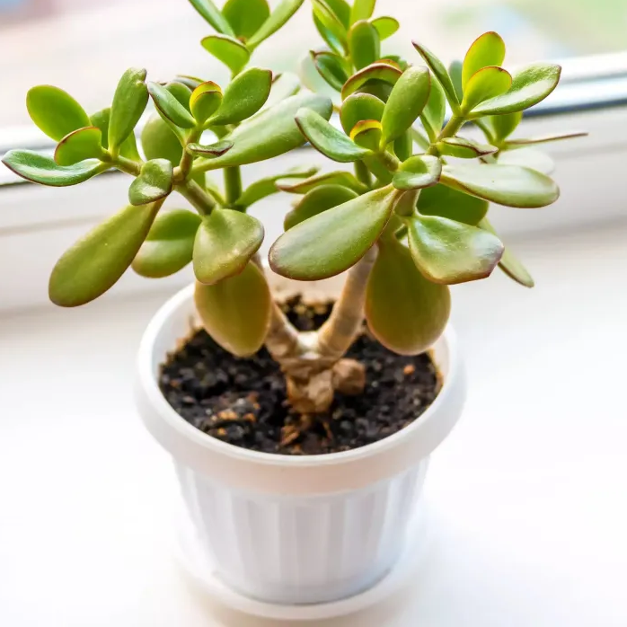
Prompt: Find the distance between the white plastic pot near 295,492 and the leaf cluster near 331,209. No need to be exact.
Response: about 12 cm

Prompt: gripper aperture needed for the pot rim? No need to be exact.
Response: about 11 cm

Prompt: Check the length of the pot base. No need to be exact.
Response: about 9 cm

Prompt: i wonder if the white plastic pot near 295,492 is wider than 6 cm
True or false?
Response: true

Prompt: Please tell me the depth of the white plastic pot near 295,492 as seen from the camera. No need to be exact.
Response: about 56 cm

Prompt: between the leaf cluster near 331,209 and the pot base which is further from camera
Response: the pot base

